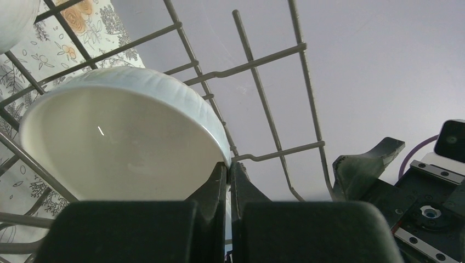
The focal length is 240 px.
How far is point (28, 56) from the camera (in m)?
0.23
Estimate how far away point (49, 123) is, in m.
0.14
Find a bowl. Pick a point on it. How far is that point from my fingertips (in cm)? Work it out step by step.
Where the fingertips would meet: pixel (230, 163), depth: about 14.9 cm
Bowl: pixel (122, 132), depth: about 18.4 cm
Ahead = object depth - fingertip depth = 18.4 - 14.9 = 3.5 cm
Right of the fingertips: about -8.5 cm
Down from the fingertips: about -2.0 cm
Distance = sqrt(ahead^2 + right^2 + down^2) = sqrt(3.5^2 + (-8.5)^2 + (-2.0)^2) = 9.4 cm
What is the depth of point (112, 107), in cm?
16.7
